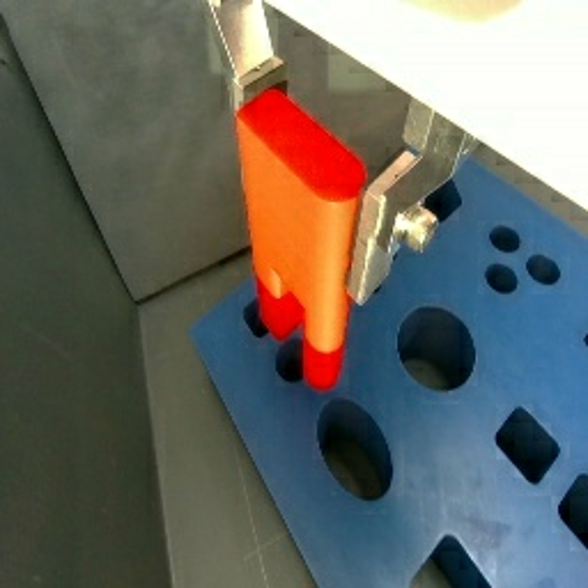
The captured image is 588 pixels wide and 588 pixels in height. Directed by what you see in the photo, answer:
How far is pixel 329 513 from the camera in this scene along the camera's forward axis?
0.173 metres

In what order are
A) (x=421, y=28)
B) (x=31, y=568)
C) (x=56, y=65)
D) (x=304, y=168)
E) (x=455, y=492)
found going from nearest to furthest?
(x=421, y=28) → (x=304, y=168) → (x=31, y=568) → (x=455, y=492) → (x=56, y=65)

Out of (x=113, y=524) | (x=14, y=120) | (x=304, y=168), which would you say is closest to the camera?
(x=304, y=168)

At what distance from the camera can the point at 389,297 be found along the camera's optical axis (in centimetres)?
22.7

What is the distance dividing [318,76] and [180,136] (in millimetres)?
126

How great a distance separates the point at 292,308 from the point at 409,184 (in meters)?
0.090

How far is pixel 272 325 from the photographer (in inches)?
7.56

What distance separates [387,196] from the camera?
0.101 meters

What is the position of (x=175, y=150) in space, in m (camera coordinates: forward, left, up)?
(0.301, 0.093, 0.092)

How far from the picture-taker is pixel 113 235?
299mm

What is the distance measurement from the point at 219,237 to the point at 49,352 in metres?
0.151

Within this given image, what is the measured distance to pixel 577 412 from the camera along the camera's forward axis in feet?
0.593

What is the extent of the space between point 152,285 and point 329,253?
0.232 meters

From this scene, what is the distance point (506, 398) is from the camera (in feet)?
0.618

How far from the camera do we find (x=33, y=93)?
28.1 cm

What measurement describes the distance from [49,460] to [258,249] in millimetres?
129

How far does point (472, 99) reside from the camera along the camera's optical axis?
7.0 cm

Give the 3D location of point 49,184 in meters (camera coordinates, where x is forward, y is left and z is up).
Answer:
(0.261, 0.174, 0.061)

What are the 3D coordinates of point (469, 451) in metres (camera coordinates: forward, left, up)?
(0.179, -0.091, -0.058)

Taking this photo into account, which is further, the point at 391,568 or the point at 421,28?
the point at 391,568

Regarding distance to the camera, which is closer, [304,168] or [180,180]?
[304,168]

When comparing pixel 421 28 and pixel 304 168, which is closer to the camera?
pixel 421 28

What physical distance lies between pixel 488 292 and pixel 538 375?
1.77 inches
